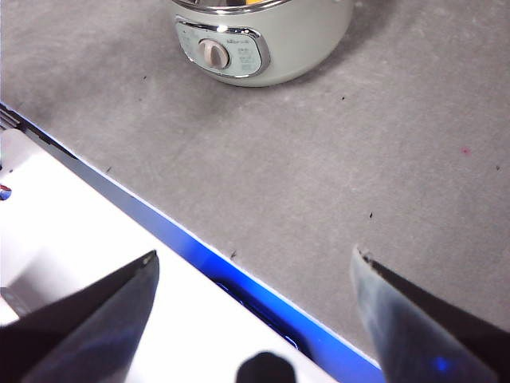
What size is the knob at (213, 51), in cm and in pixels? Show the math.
True size ~ 3.8 cm
Edge pixels: (206, 39), (223, 68)
Size in pixels = sqrt((223 - 206)**2 + (68 - 39)**2) = 34 px
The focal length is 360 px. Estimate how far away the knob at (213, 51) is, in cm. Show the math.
Distance from the camera = focal length * true size / size in pixels = 360 * 3.8 / 34 = 40.2 cm
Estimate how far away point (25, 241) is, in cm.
46.2
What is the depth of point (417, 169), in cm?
41.2
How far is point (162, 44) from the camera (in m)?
0.565
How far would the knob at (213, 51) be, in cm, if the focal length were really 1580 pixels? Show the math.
Distance from the camera = focal length * true size / size in pixels = 1580 * 3.8 / 34 = 176.6 cm
